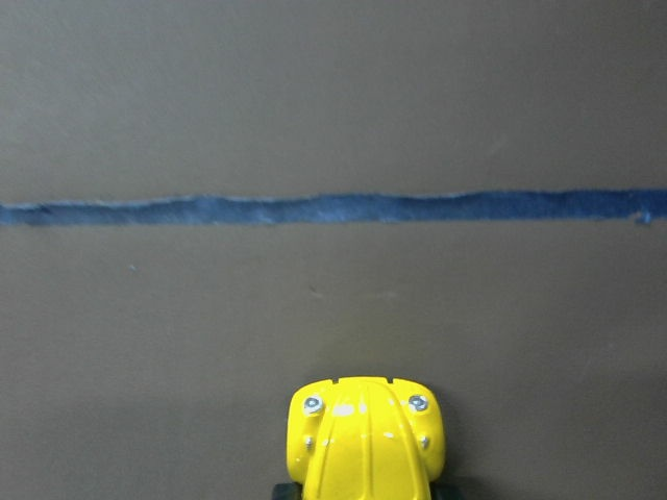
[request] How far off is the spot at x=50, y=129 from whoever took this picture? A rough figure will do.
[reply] approx. 6 inches
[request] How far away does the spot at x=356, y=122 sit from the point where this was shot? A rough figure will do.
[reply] approx. 6 inches
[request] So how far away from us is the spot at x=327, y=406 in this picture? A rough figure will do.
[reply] approx. 6 inches
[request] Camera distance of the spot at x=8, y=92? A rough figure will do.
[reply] approx. 6 inches
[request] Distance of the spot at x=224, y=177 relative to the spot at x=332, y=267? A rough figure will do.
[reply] approx. 2 inches
